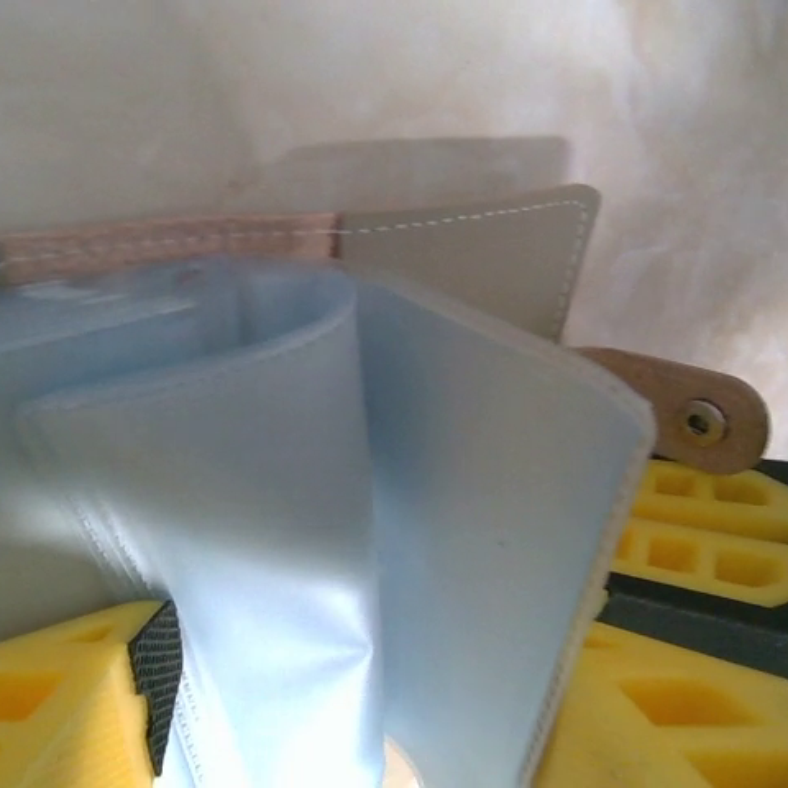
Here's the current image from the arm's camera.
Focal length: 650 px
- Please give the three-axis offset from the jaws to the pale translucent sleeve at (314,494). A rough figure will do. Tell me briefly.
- 4 millimetres to the left, 19 millimetres up and 8 millimetres forward.
